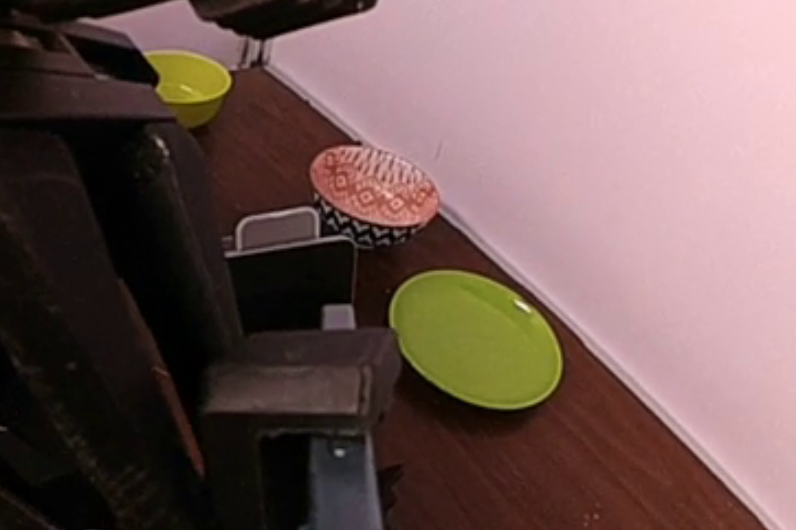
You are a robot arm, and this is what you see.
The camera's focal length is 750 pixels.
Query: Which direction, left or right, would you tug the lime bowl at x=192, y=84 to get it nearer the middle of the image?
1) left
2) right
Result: 2
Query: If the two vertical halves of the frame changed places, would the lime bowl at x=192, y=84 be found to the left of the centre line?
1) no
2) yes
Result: 1
